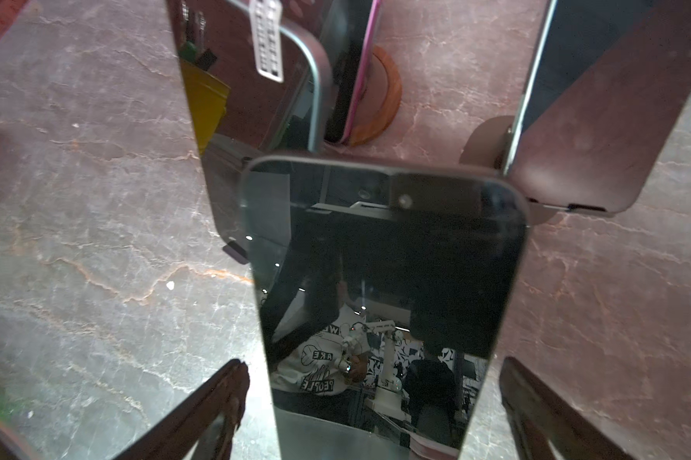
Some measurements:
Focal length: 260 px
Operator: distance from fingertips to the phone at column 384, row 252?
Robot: 52mm
